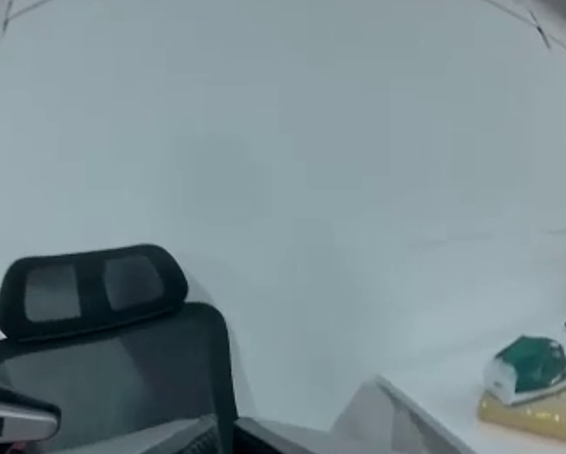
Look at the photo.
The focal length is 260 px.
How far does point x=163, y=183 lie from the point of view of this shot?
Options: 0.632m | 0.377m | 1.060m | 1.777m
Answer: 0.632m
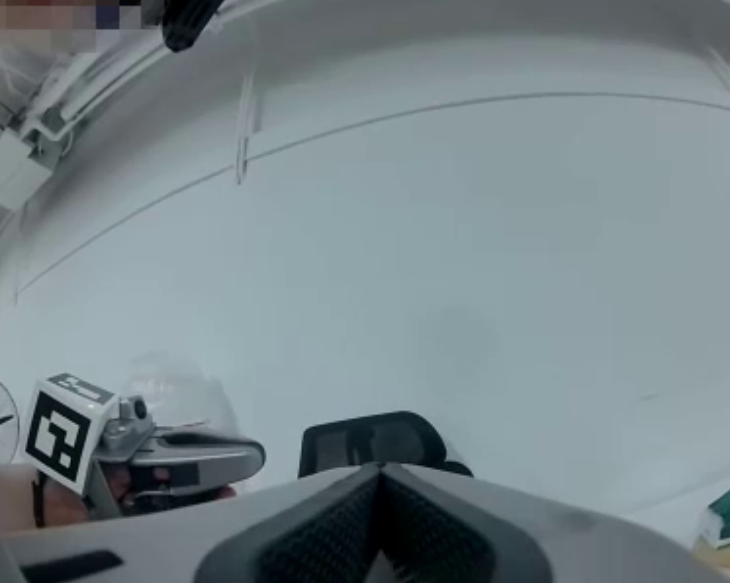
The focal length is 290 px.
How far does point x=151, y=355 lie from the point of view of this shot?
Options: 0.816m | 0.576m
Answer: 0.816m
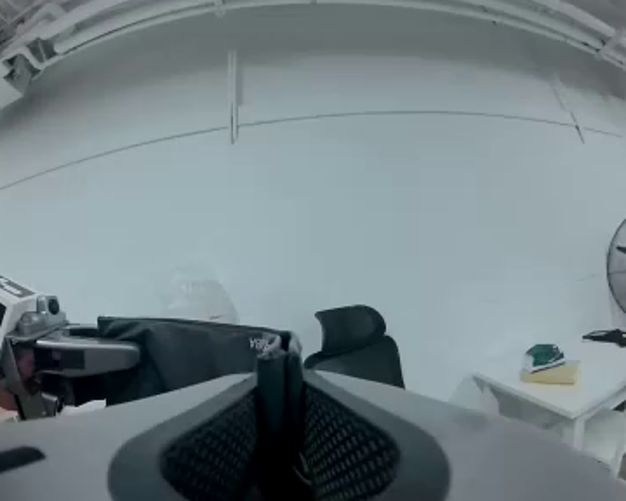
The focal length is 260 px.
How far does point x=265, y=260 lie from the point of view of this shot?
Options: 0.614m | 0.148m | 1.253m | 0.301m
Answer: 1.253m
